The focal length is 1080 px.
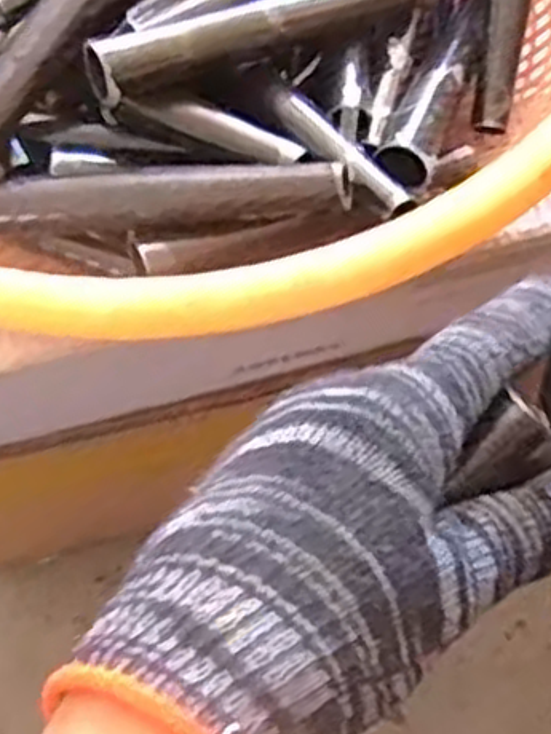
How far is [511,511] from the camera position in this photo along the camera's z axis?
266 mm

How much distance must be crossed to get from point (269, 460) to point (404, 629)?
0.05m

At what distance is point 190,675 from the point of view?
21.1 cm

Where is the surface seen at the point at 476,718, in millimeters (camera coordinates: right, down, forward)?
(128, 224, 690)

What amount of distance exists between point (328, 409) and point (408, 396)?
0.02 m

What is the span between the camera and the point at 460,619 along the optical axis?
245 mm

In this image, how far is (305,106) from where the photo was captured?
0.44 m

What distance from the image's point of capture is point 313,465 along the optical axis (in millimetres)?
237

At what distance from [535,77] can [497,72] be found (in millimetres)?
30

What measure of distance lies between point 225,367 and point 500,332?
0.914 ft

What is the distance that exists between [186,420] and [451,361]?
0.30 meters

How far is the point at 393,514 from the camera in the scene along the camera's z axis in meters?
0.23

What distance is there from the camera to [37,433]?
531mm

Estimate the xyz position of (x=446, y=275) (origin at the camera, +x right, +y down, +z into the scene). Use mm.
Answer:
(80, -43, 503)

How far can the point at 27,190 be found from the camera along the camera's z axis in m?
0.42

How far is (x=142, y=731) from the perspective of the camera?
0.679 feet

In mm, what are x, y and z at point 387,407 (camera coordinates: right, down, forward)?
(25, 9, 244)
